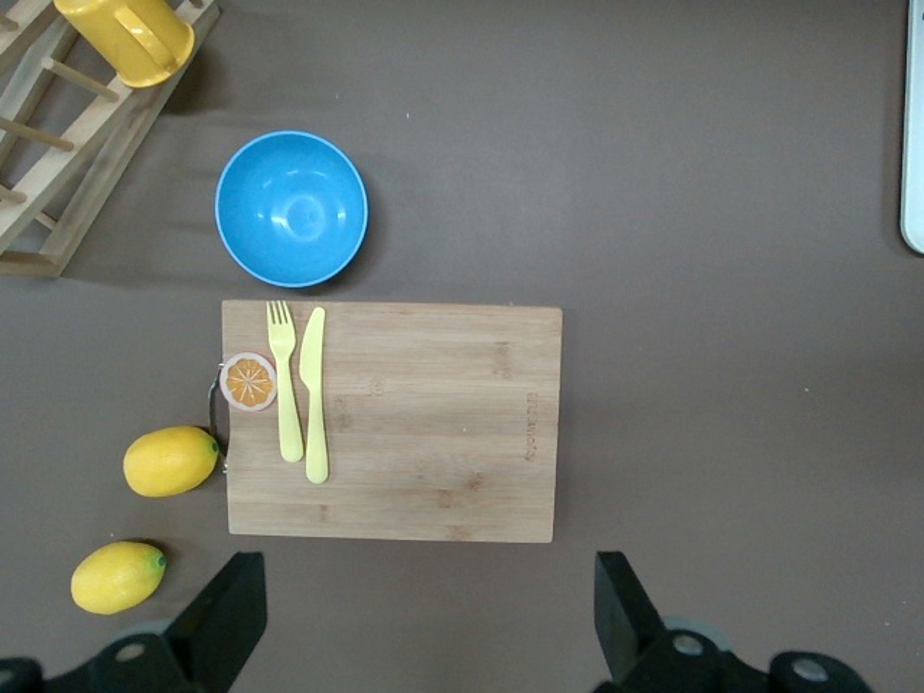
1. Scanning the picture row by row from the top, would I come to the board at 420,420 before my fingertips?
Yes.
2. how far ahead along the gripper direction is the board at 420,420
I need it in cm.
38.3 centimeters.
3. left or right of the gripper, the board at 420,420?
Left.
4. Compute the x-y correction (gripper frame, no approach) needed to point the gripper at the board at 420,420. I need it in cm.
Left: 3.5 centimeters / down: 3.8 centimeters.
